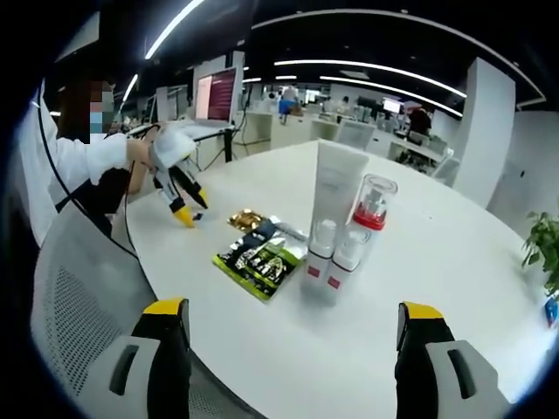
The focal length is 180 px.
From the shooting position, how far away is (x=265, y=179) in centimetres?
54.8

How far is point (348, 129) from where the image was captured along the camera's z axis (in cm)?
161.8

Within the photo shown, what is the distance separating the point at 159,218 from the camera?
358mm

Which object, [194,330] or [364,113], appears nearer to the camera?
[194,330]

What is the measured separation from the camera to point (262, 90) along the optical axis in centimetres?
442.0

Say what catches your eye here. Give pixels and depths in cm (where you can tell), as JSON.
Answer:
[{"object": "round white table", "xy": [454, 262]}, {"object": "tall white tube", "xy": [337, 188], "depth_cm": 20.3}, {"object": "grey mesh chair", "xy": [69, 298]}]

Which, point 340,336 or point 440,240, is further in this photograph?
point 440,240

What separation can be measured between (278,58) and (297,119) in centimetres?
325.6

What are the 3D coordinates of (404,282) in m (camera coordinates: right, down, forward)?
(0.202, 0.113, 0.265)

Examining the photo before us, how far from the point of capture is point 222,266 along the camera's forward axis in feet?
0.884

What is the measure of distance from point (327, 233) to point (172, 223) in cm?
33.5

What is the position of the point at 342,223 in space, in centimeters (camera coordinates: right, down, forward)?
(6.4, 0.7, 21.7)

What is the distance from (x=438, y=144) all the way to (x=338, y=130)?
251.1 cm

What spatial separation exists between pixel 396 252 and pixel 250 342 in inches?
12.25

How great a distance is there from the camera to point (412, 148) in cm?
186.2

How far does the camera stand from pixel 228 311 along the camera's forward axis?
214mm

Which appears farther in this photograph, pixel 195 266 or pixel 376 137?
pixel 376 137

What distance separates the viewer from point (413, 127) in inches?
116.93
